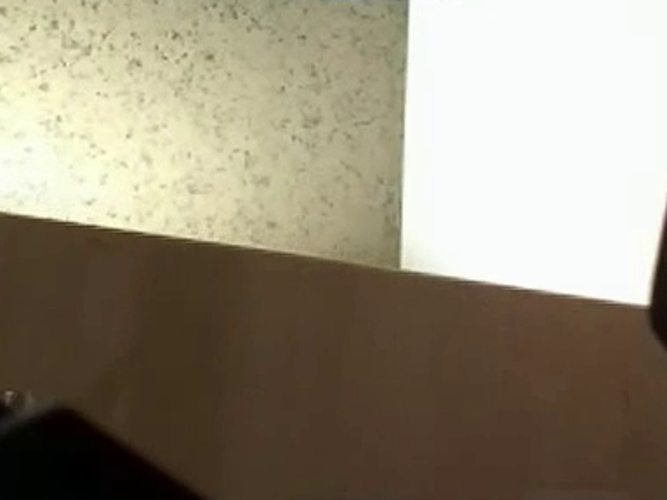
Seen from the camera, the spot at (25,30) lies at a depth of 0.777 m.
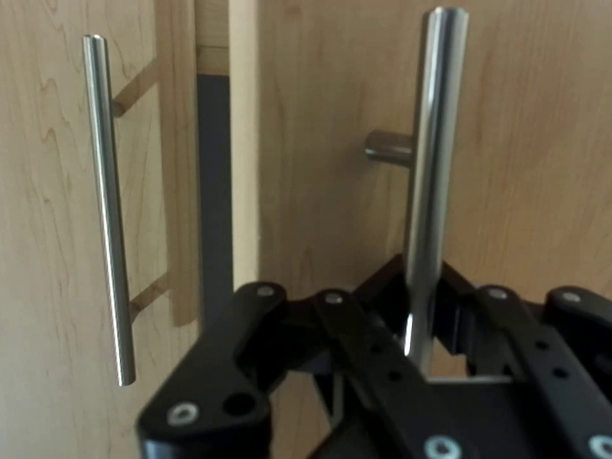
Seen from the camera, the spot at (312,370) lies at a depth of 0.124 m.
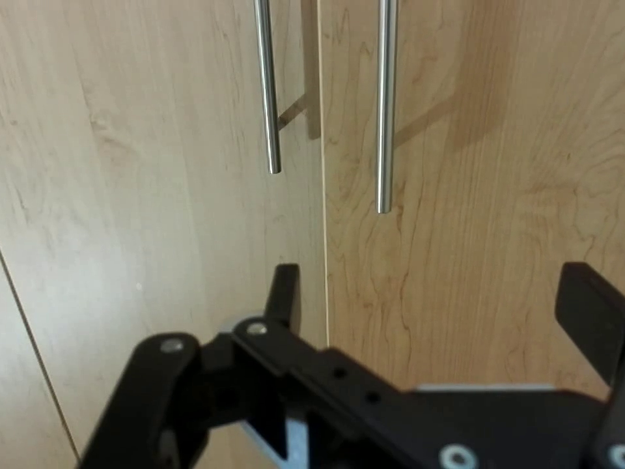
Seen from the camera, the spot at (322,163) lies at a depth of 0.451 m.
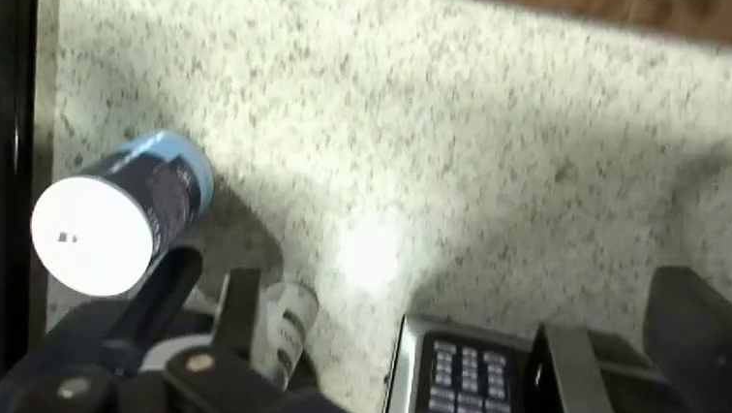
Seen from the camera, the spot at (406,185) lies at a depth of 0.472 m.
